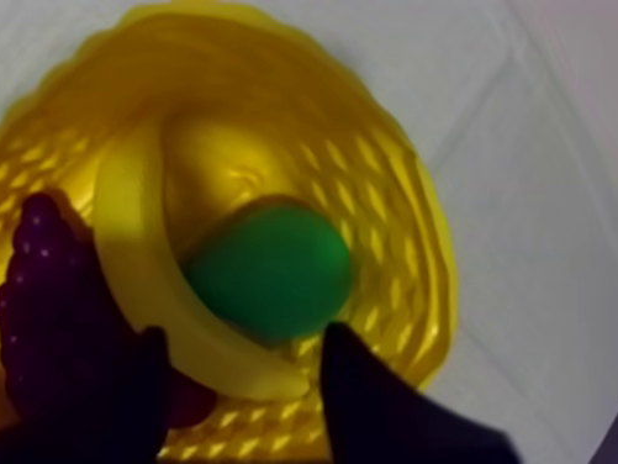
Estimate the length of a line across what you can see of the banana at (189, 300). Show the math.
Real size ≈ 12.0 cm
Endpoints: (107, 155), (244, 397)
Apparent size = √((244 − 107)² + (397 − 155)²) = 278 px
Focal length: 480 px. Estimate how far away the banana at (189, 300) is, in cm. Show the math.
Depth = focal length × real size / apparent size = 480 × 12.0 / 278 = 20.7 cm
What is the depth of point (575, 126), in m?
0.31
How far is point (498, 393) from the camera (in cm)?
33.1
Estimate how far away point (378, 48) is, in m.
0.26
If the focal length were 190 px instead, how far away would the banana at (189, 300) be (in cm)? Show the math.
Depth = focal length × real size / apparent size = 190 × 12.0 / 278 = 8.2 cm
